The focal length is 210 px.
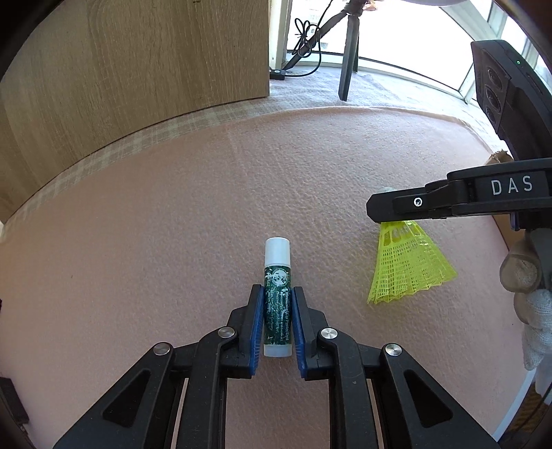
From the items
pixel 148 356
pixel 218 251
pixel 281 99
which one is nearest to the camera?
pixel 148 356

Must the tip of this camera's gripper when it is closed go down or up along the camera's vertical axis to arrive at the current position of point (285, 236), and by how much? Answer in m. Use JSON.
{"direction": "up", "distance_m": 0.034}

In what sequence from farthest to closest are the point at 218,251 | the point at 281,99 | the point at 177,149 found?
the point at 281,99 → the point at 177,149 → the point at 218,251

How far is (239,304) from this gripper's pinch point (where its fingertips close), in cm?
2.6

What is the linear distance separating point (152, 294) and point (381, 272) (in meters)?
0.161

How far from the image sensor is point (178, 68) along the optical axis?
0.168 metres

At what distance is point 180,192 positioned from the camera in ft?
0.547

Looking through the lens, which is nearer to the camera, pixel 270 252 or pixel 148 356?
pixel 148 356

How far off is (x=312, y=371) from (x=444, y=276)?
105 mm

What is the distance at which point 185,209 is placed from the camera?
0.524 ft

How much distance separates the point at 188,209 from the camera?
0.524ft

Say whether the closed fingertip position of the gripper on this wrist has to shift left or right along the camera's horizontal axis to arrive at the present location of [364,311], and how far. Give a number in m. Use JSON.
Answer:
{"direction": "right", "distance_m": 0.062}

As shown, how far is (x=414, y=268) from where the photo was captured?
124 mm

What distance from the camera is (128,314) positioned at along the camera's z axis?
119 mm

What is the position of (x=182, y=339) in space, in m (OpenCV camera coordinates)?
(-0.062, 0.068, 0.117)

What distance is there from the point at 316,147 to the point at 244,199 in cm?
9.6

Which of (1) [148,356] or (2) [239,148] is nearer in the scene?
(1) [148,356]

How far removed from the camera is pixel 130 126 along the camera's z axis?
7.68 inches

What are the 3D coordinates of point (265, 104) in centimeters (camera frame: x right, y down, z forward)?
(-1.5, -16.9, 23.7)

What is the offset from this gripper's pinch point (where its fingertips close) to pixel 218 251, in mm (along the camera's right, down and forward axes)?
(-41, -24, 16)

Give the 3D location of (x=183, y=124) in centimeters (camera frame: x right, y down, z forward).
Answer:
(-11.3, -13.4, 21.2)

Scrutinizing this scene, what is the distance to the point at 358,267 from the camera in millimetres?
148

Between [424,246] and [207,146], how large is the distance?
20.9 cm

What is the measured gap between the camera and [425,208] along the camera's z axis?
9.4 centimetres

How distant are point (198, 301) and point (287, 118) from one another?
21.1 cm

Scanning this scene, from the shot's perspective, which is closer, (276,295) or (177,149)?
(276,295)

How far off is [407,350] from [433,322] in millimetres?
36
